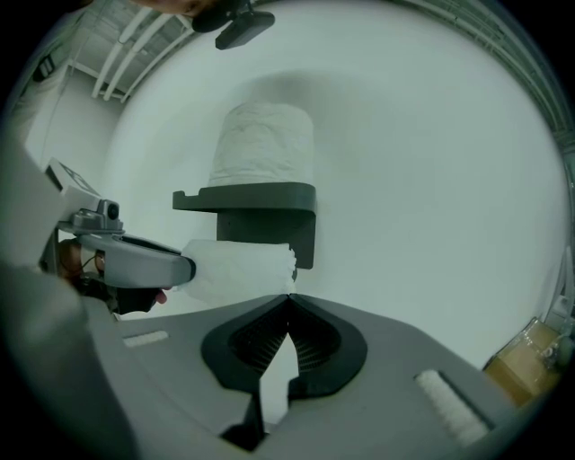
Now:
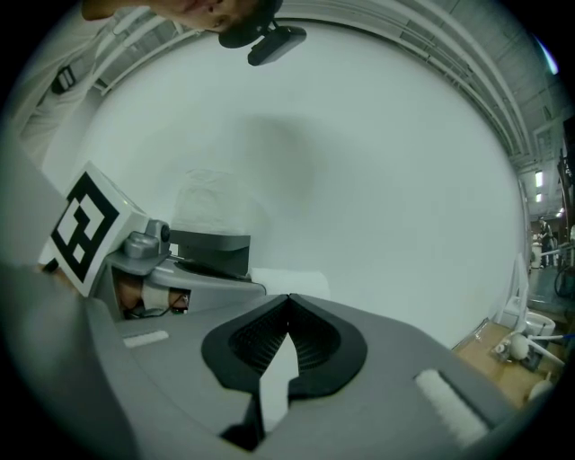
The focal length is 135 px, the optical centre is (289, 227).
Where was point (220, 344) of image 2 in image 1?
on the gripper
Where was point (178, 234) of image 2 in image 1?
[219, 191]
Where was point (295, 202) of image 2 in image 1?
[374, 157]
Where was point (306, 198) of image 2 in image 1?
[387, 152]
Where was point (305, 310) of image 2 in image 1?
on the gripper
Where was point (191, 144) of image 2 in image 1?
[227, 107]
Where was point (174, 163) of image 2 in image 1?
[208, 130]
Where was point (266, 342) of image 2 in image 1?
on the gripper
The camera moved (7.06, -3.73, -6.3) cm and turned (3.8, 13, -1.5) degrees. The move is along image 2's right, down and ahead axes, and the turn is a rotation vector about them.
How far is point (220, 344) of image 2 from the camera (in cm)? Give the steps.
Match in image 1: it moves with the camera, so can't triangulate
Depth by eye: about 4.3 cm
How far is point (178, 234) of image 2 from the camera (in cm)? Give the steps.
Match in image 1: (219, 191)
Lens distortion: too large to triangulate
Depth by eye: about 16.0 cm
